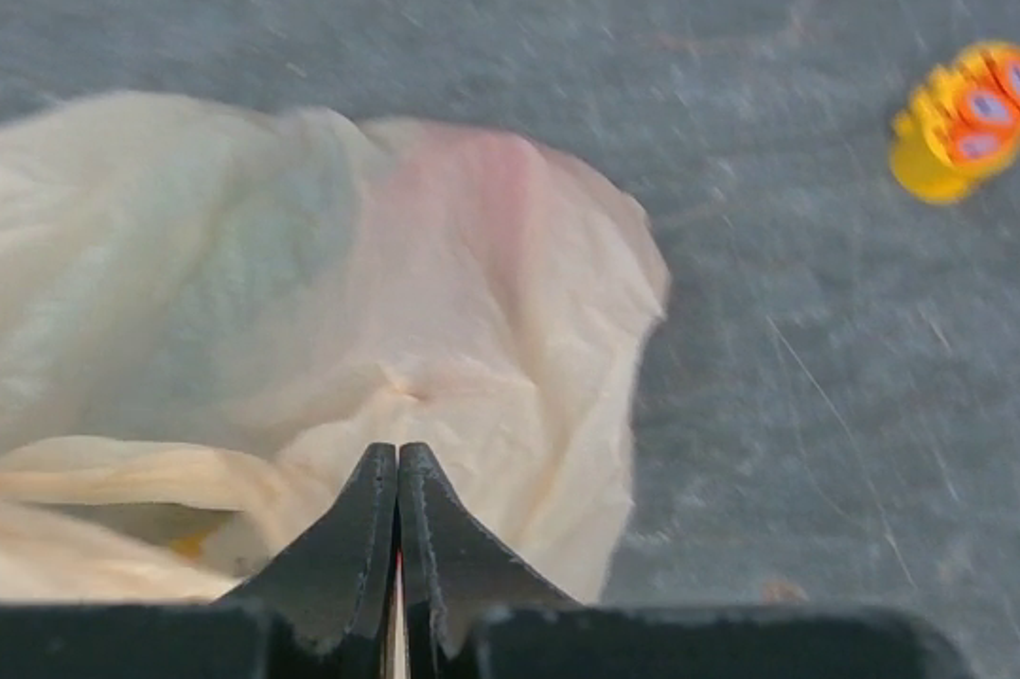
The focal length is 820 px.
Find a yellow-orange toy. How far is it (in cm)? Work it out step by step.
Pixel: (969, 116)
Edges: (926, 80), (1009, 163)
Size in the image = sqrt((1009 - 926)^2 + (163 - 80)^2) = 117 px
Physical size: about 5.0 cm
Depth = focal length * physical size / size in the image = 820 * 5.0 / 117 = 35.0 cm
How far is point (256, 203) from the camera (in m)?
0.353
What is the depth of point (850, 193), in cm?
38.0
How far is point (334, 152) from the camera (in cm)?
36.1
